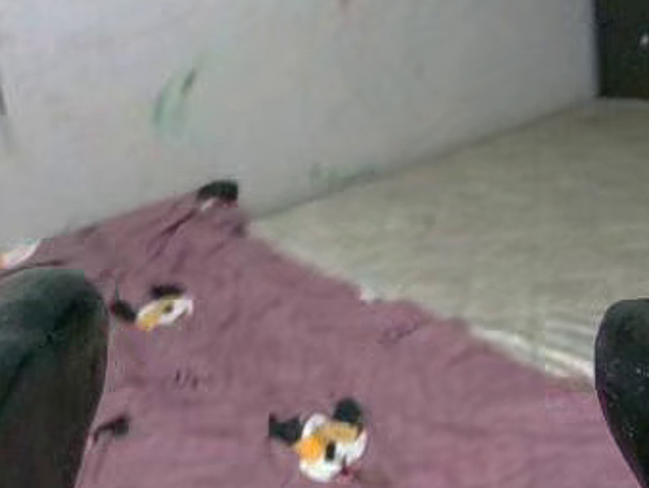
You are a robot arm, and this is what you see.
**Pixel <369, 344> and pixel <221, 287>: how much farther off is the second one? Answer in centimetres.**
24.2 cm.

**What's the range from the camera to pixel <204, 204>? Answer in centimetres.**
144.0 cm.

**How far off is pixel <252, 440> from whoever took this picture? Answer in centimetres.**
81.1 cm.

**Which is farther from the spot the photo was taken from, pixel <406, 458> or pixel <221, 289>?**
Pixel <221, 289>.

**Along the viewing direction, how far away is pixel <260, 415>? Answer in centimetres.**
85.4 cm.

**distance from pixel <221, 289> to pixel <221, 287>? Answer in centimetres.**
0.8 cm.

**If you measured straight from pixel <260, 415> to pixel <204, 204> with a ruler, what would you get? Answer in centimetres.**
66.0 cm.

